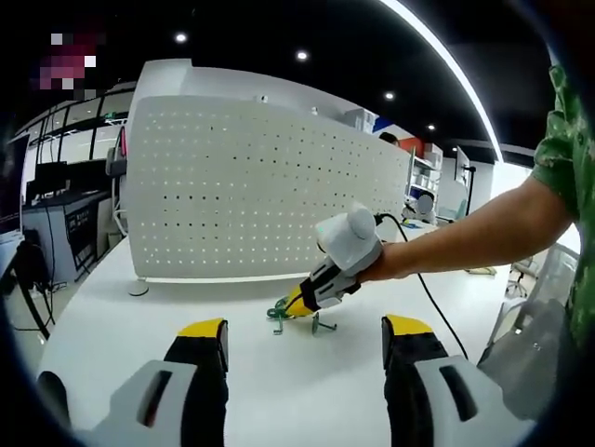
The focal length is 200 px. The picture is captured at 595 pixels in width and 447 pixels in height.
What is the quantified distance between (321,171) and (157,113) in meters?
0.36

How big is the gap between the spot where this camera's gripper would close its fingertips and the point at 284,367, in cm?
15.8

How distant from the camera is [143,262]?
300 millimetres

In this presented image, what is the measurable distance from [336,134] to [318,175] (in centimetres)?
10.5

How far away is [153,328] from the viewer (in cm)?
20.9

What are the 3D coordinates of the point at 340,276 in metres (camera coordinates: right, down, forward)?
(0.053, 0.066, 0.263)

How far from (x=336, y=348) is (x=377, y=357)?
6.7 centimetres

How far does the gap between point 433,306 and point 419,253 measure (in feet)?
0.85

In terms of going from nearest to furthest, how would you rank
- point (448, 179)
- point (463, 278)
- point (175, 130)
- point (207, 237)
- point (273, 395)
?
point (273, 395) → point (175, 130) → point (207, 237) → point (463, 278) → point (448, 179)

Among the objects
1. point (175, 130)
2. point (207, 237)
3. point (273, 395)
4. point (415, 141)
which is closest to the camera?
point (273, 395)

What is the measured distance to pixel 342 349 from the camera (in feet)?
0.82

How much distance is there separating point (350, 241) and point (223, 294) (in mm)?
268

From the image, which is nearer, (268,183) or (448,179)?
(268,183)

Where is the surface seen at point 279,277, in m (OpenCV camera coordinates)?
(-0.053, 0.115, 0.444)

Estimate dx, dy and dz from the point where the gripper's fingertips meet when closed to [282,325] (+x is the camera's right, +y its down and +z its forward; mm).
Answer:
(-30, 107, 166)

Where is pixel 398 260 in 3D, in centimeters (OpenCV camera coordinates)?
(12.9, 4.3, 24.1)

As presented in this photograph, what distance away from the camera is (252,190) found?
364mm

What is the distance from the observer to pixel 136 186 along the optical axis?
26.1 centimetres

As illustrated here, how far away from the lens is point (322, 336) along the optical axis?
0.910ft

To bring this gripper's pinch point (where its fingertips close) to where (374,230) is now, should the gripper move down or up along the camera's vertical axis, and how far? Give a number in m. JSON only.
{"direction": "up", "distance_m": 0.048}

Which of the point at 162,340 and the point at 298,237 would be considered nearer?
the point at 162,340

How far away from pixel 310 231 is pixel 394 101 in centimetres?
375.1

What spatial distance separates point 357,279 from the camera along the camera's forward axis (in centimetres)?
25.2

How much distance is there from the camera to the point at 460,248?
188 millimetres

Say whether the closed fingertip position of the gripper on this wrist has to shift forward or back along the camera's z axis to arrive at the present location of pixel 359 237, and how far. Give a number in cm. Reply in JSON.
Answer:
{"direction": "forward", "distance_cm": 9.4}

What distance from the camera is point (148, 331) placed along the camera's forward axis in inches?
7.83
